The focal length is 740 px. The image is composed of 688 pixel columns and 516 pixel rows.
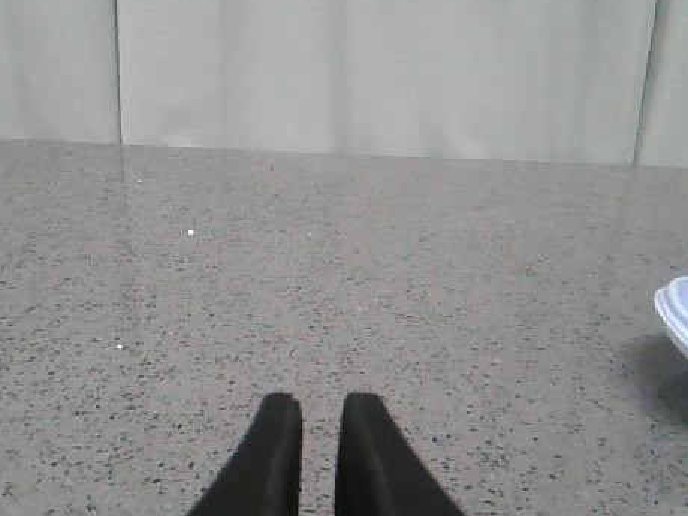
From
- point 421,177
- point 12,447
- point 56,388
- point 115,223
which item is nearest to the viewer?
point 12,447

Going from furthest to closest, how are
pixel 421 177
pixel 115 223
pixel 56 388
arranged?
pixel 421 177 → pixel 115 223 → pixel 56 388

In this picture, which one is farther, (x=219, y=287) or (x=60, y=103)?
(x=60, y=103)

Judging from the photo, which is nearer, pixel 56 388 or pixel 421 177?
pixel 56 388

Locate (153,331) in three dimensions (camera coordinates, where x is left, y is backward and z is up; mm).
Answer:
(87, -335, -33)

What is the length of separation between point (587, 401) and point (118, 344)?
19.9 cm

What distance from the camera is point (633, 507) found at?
250 millimetres

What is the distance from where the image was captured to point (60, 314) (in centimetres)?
34.3

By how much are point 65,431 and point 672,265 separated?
0.347 meters

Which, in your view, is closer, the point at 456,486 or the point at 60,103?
the point at 456,486

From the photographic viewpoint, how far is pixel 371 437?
0.097 meters

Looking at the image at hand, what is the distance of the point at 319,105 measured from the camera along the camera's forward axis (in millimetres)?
618

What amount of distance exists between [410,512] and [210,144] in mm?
568

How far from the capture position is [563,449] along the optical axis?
0.901 ft

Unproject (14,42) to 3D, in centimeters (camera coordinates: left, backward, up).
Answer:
(26.5, -58.5, 17.3)

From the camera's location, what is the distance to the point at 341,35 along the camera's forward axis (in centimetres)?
59.7

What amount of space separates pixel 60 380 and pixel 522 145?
46.0 centimetres

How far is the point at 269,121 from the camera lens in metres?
0.619

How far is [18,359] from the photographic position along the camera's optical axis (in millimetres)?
307

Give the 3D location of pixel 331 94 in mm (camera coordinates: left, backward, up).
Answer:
(11, -615, 137)

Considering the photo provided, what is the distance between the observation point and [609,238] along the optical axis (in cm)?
47.6

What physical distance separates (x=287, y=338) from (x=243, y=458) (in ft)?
0.806

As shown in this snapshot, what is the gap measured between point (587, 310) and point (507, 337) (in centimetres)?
5.7
